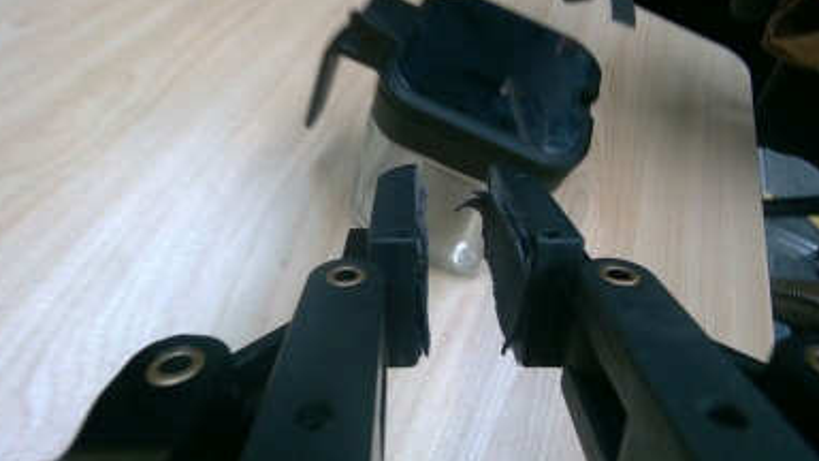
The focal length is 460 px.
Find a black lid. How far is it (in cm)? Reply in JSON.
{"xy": [487, 92], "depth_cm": 15.3}
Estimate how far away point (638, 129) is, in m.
0.306
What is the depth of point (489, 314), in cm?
20.8
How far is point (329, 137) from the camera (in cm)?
24.1
